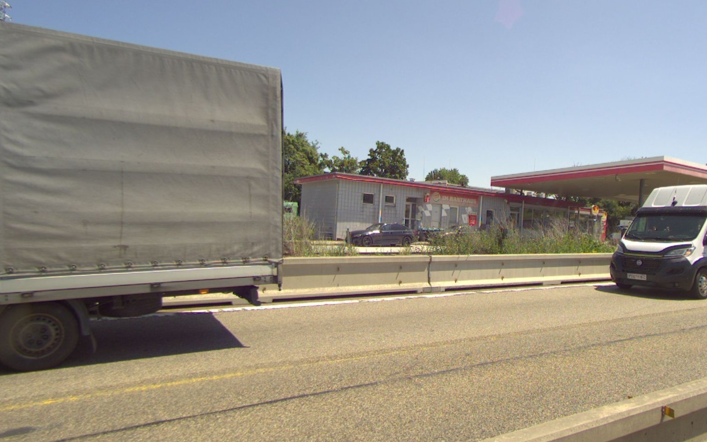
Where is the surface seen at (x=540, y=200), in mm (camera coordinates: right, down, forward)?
(17405, -1830, 40902)

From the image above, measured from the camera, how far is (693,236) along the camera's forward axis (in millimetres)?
10175

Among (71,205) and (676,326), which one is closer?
(71,205)

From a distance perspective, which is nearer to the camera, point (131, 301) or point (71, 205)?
point (71, 205)

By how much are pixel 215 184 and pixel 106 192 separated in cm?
106

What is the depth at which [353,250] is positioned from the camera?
34.0 feet

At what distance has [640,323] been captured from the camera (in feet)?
22.3

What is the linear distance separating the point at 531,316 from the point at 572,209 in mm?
41746

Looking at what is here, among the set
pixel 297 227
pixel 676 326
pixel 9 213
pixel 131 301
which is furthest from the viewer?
pixel 676 326

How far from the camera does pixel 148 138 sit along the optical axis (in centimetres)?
497

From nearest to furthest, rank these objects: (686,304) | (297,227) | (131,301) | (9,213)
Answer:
(9,213), (131,301), (297,227), (686,304)

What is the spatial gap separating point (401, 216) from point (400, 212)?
1.05 ft

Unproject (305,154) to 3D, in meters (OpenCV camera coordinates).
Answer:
(-0.59, -0.80, 5.74)

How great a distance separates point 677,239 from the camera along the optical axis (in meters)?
10.2

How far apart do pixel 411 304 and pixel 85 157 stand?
550cm

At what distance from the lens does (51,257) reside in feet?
15.1

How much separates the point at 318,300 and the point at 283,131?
12.5ft

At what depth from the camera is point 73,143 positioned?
469cm

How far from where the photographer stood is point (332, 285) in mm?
9226

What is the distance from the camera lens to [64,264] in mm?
4644

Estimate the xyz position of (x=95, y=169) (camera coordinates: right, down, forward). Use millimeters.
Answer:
(-2586, -499, 4794)

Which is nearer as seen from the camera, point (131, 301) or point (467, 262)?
point (131, 301)

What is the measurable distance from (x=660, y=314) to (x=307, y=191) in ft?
21.2
